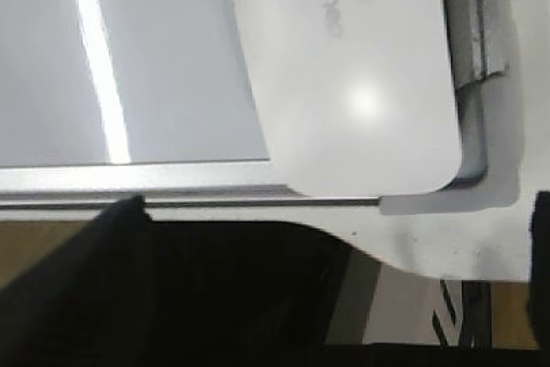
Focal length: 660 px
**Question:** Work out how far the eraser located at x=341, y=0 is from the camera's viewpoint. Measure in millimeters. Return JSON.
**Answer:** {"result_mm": 197}

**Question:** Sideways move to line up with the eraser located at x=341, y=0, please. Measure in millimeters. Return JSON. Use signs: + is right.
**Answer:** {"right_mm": 3}

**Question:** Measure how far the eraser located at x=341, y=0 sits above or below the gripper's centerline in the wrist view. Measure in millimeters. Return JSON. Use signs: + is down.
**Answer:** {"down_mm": -18}

